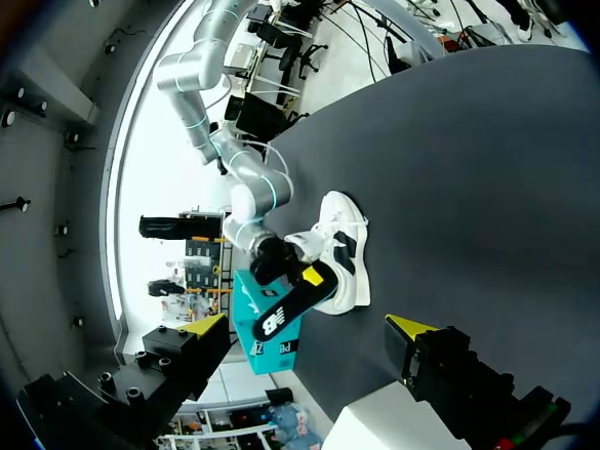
Which is farther from the spot the photo was taken from, pixel column 441, row 175 or pixel column 278, row 77?
=> In terms of distance to the camera, between pixel column 441, row 175 and pixel column 278, row 77 the larger belongs to pixel column 278, row 77.
how far is it pixel column 441, row 175 to pixel column 292, row 150
Measure in cm. Round it.
=> The actual distance between pixel column 441, row 175 and pixel column 292, row 150 is close to 67 cm.
Find the real distance, not the image one, between pixel column 176, row 155 and pixel column 141, row 176. Measure in cm. Round it.
=> Measured point to point, pixel column 176, row 155 and pixel column 141, row 176 are 68 cm apart.
Is the distance from the camera to pixel column 340, row 382 smaller than the distance from the camera to pixel column 292, row 150? Return a boolean.
=> true
Pixel column 176, row 155 is how far from the camera, in cm? Round it.
=> From the lens, pixel column 176, row 155 is about 285 cm away.
Is the camera more than 200 cm away from pixel column 206, row 250? Return a boolean.
=> true
